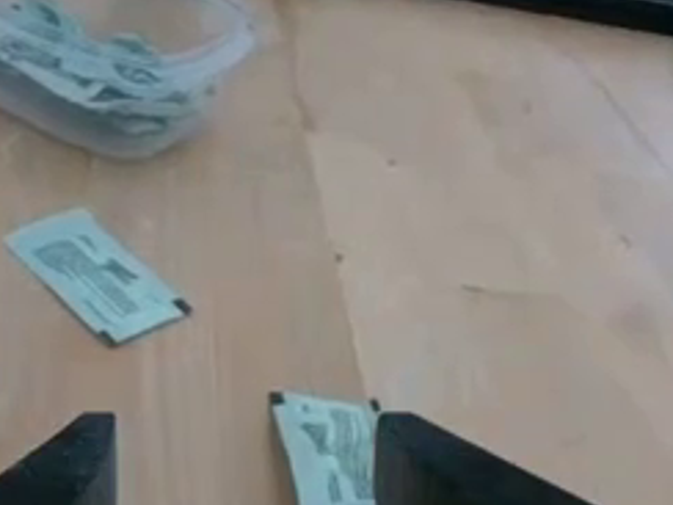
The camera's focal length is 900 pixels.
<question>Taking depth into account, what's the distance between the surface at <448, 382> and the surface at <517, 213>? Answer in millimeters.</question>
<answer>123mm.</answer>
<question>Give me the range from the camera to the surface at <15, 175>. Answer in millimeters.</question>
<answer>321mm.</answer>
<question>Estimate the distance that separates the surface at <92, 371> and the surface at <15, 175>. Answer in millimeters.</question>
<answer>104mm.</answer>
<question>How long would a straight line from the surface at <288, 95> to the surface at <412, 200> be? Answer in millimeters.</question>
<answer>90mm.</answer>
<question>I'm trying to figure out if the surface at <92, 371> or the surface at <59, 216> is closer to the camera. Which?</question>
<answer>The surface at <92, 371>.</answer>
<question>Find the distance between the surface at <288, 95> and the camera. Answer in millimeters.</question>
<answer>434mm.</answer>
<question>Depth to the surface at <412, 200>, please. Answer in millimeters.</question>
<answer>385mm.</answer>
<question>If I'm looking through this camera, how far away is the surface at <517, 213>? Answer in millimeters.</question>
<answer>400mm.</answer>
